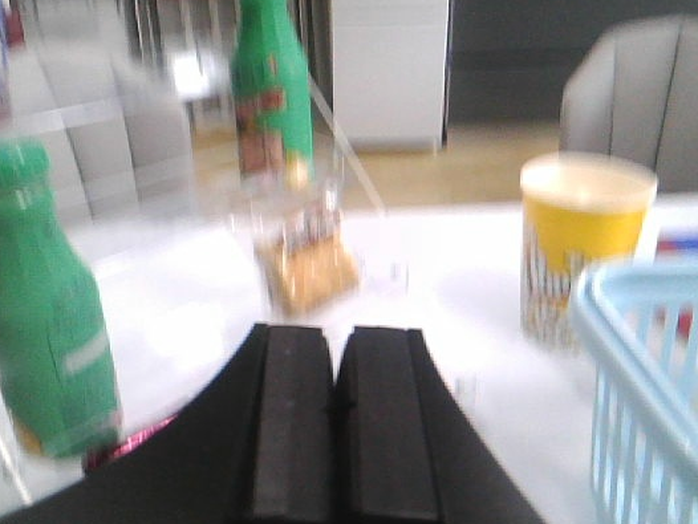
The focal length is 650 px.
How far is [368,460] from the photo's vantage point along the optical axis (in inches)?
3.15

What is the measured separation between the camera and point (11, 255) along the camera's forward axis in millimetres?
350

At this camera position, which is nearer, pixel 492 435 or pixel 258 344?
pixel 258 344

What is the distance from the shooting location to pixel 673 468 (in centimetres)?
30.9

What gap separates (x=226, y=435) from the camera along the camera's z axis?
82 millimetres

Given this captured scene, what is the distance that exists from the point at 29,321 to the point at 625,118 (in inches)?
67.28

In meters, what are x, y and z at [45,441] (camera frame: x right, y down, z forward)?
(-0.180, 0.106, 0.394)

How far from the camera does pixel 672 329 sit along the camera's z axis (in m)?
0.466

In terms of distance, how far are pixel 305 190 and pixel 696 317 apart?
30.7cm

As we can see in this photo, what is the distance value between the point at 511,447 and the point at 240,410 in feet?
1.699

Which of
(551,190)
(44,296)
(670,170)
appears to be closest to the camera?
(44,296)

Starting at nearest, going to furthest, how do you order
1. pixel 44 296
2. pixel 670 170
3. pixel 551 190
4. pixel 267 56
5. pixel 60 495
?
pixel 60 495, pixel 44 296, pixel 267 56, pixel 551 190, pixel 670 170

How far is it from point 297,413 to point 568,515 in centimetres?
47.3

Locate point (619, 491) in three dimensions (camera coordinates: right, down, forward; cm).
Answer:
(17.6, 14.9, 43.9)

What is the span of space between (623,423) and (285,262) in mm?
262

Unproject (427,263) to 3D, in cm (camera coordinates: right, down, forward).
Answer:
(10.2, 0.1, 84.2)

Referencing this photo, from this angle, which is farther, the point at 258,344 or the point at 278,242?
the point at 278,242

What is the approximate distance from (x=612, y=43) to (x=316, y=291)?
1.489 meters

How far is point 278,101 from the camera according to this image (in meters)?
0.508

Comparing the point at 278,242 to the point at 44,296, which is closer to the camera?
the point at 44,296

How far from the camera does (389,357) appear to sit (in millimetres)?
103

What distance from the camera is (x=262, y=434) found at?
85 millimetres

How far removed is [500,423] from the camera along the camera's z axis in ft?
1.930
